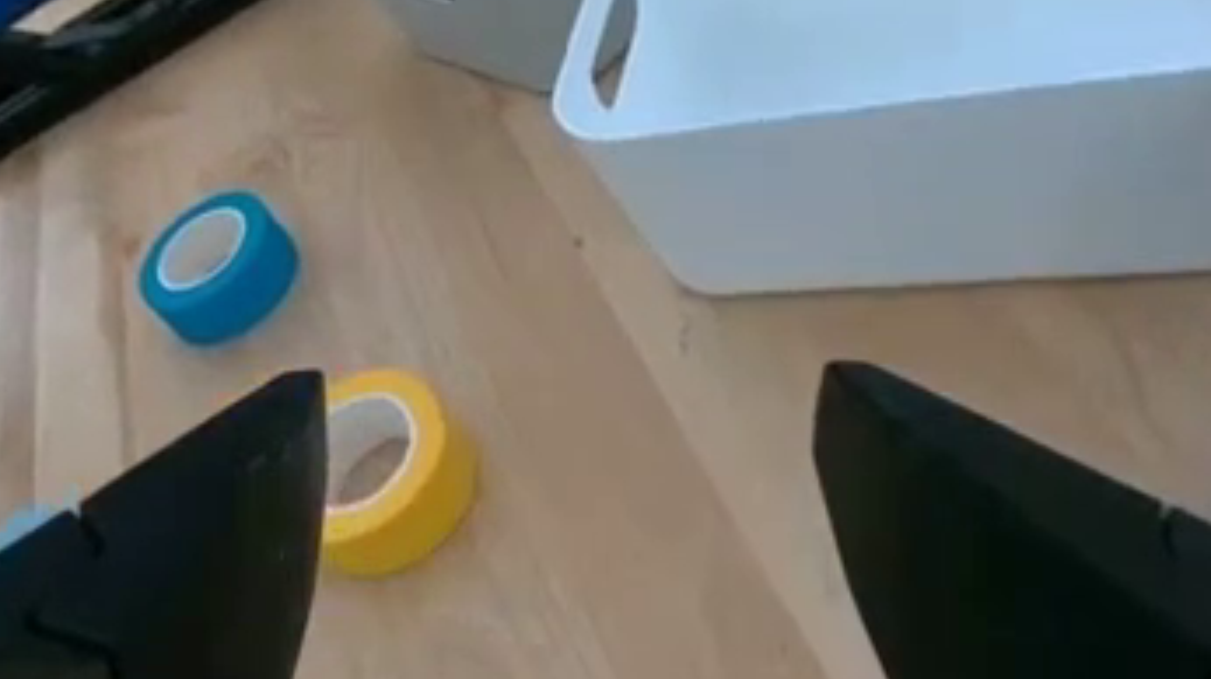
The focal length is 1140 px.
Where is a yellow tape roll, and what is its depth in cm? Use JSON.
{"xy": [390, 526], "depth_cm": 33.4}
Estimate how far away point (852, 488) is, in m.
0.098
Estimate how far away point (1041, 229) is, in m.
0.296
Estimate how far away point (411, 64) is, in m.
0.532
